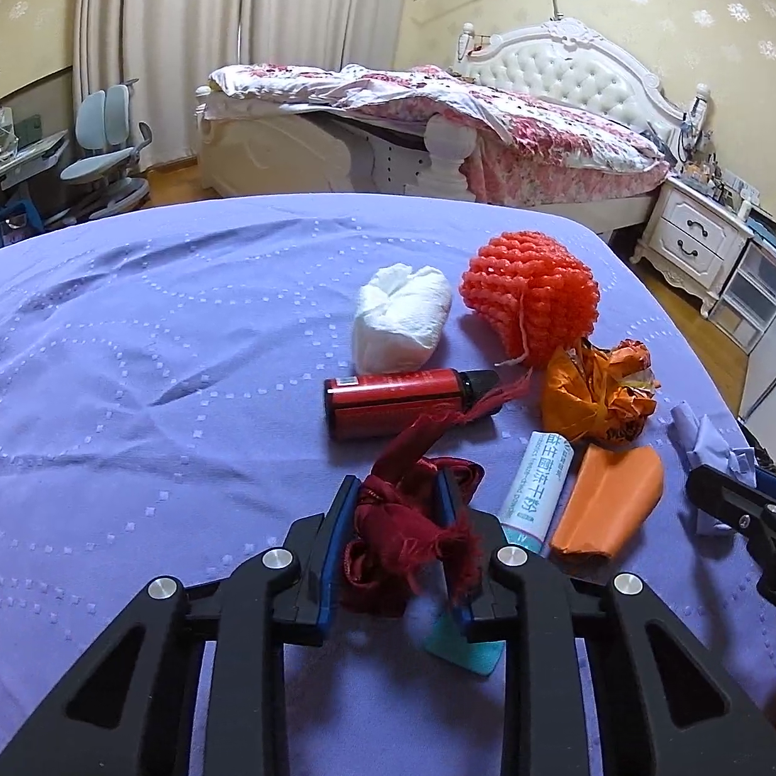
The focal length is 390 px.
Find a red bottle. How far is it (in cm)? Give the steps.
Pixel: (399, 399)
Endpoints: (324, 412), (484, 396)
Size in pixels = sqrt((484 - 324)^2 + (412 - 396)^2) = 161 px
True size: about 6.1 cm
Distance = focal length * true size / size in pixels = 390 * 6.1 / 161 = 14.8 cm
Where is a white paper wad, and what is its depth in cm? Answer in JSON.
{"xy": [402, 317], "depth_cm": 15.3}
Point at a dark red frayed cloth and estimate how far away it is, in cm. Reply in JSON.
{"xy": [411, 534], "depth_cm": 8.7}
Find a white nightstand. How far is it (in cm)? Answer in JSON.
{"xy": [693, 237], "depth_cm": 137.5}
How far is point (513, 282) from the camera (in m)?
0.16
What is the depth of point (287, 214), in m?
0.28
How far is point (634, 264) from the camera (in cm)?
169.9
